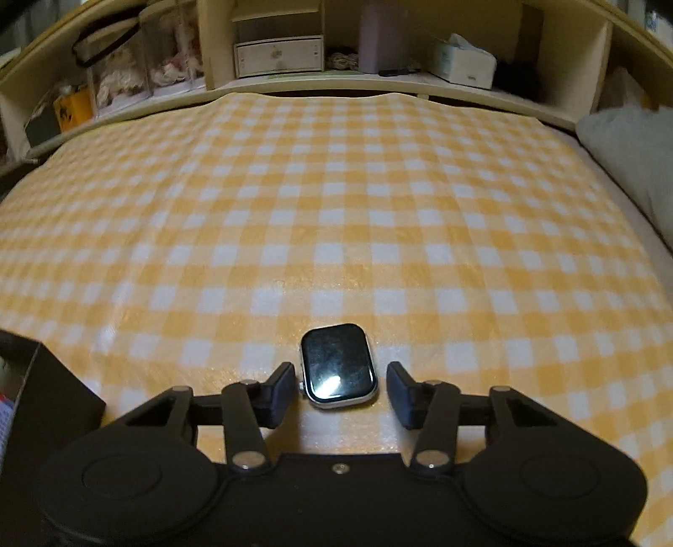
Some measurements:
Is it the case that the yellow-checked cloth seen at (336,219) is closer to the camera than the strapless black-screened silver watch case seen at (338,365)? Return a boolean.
False
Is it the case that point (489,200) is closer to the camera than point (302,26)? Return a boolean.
True
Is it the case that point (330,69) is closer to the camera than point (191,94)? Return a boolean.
False
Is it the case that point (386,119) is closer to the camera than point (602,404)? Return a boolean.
False
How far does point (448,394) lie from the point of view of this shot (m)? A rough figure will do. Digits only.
0.09
